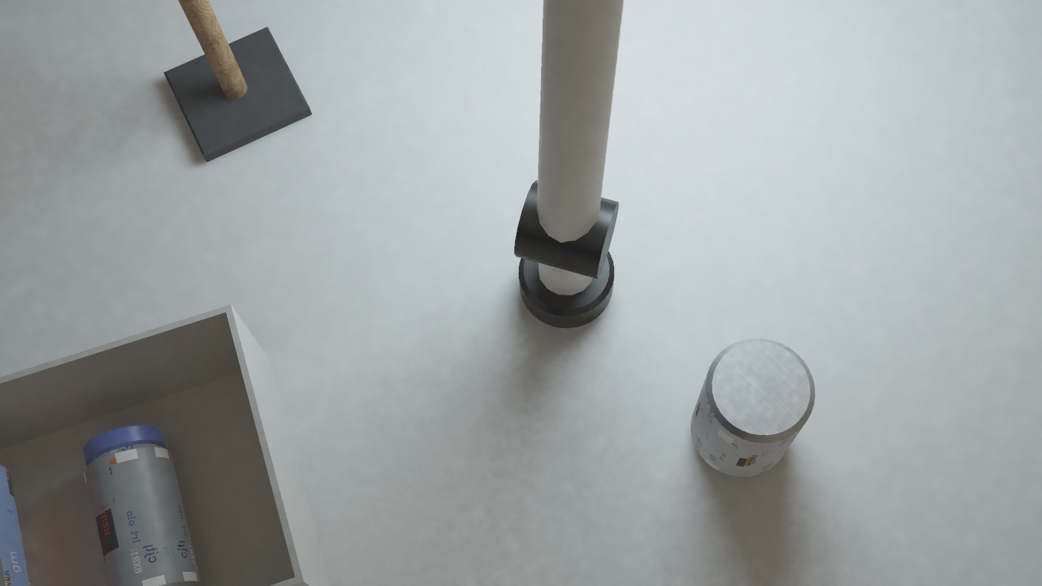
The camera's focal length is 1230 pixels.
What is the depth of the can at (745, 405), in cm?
80.9
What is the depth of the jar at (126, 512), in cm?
82.5
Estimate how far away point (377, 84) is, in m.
1.050
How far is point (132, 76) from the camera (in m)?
1.061
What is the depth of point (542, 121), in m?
0.750
